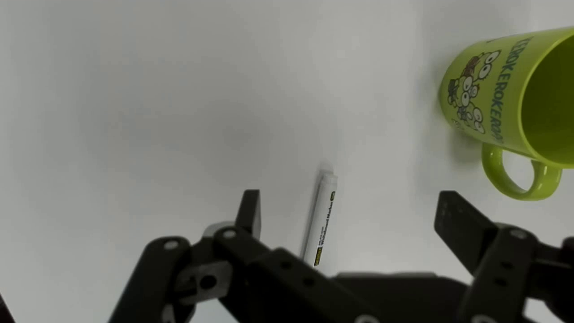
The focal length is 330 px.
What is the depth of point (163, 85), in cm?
27.2
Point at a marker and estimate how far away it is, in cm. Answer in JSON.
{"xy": [328, 186], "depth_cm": 29.4}
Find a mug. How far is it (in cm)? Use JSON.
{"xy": [507, 85], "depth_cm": 20.3}
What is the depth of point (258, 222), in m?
0.150
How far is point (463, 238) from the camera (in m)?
0.136
